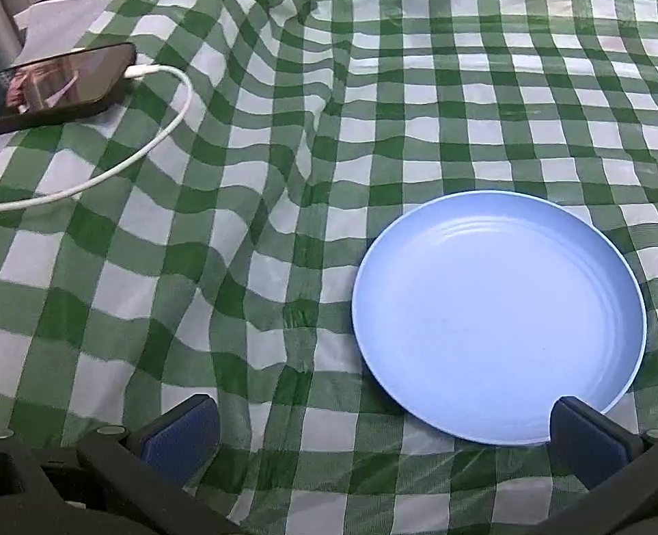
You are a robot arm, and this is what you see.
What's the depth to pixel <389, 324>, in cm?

33.6 cm or so.

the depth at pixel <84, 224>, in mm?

Somewhere near 258 mm.

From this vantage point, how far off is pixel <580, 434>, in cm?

The camera is 11.2 cm from pixel <580, 434>.

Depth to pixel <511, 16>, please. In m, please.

It's about 0.550 m away.

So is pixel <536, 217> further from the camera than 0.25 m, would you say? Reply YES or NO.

YES

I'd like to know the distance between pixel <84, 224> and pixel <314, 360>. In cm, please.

Just about 17.1 cm.

